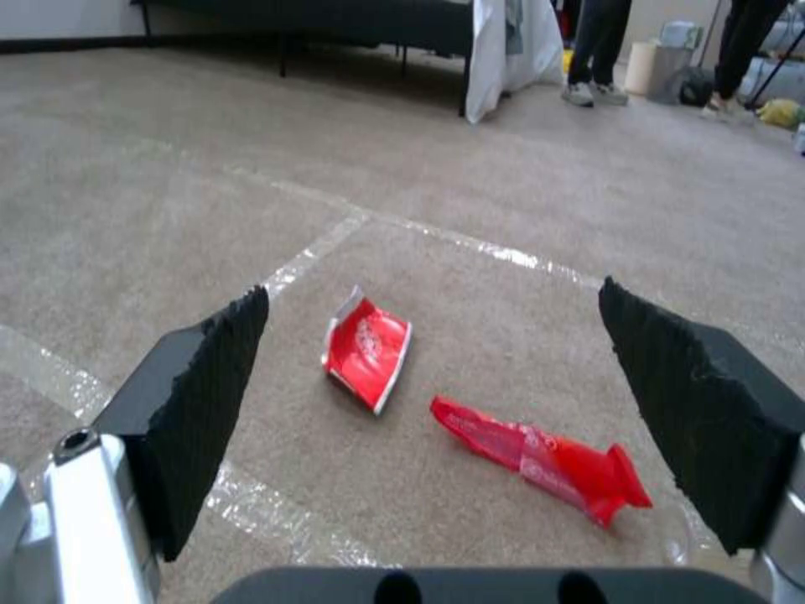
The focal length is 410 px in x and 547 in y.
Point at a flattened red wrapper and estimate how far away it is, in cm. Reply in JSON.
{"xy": [368, 354], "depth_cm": 53.1}
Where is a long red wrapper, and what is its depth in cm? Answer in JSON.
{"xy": [544, 457], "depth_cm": 42.6}
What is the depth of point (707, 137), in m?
2.007
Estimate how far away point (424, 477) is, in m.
0.435
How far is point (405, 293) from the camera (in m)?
0.702
